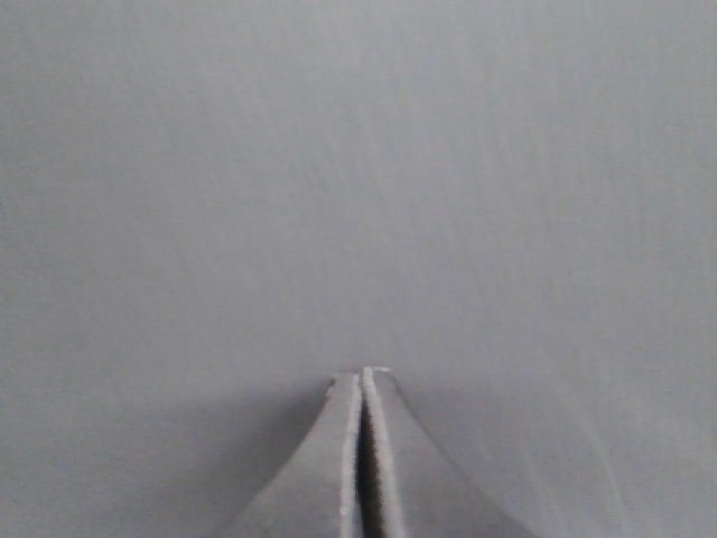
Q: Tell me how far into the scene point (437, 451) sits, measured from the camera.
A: That's 8.2 cm.
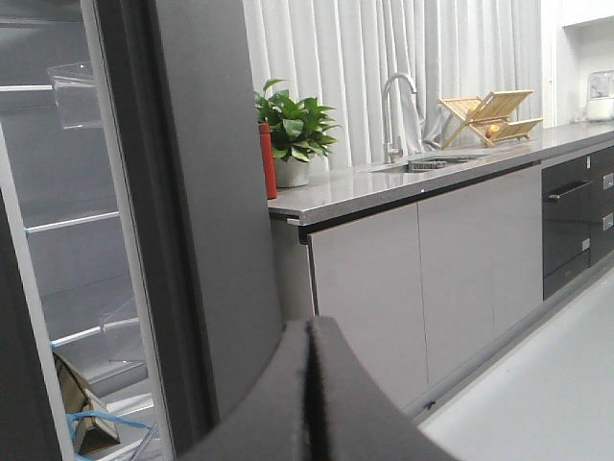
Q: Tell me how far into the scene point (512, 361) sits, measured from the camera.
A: That's 192.7 cm.
